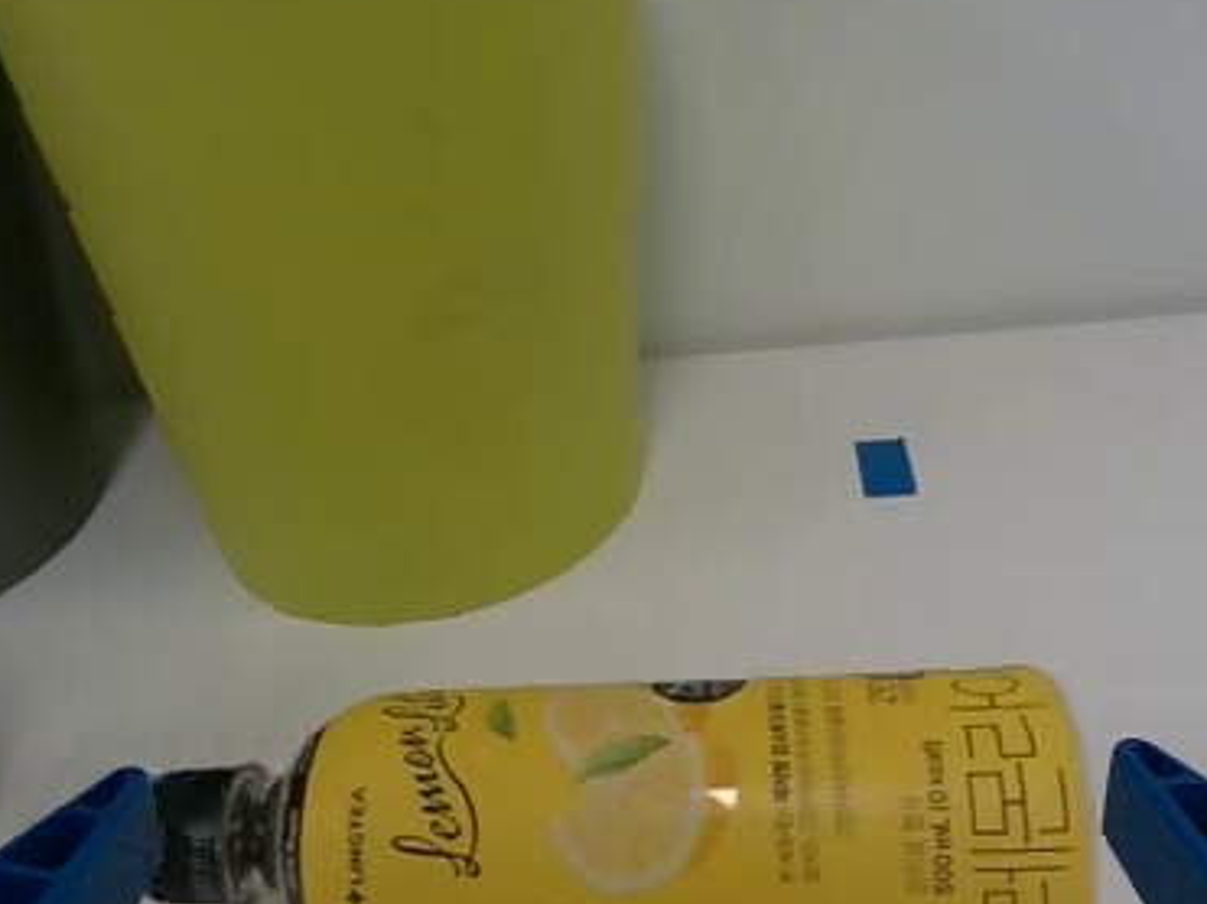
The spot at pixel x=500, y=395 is 8 cm above the table.
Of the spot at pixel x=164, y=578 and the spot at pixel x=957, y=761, the spot at pixel x=164, y=578 is lower.
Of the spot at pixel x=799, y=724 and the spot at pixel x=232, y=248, the spot at pixel x=799, y=724 is lower.
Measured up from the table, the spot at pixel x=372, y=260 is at 13 cm.
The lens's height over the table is 25 cm.
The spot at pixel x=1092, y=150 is 7 cm above the table.
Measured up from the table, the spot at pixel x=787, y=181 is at 7 cm.
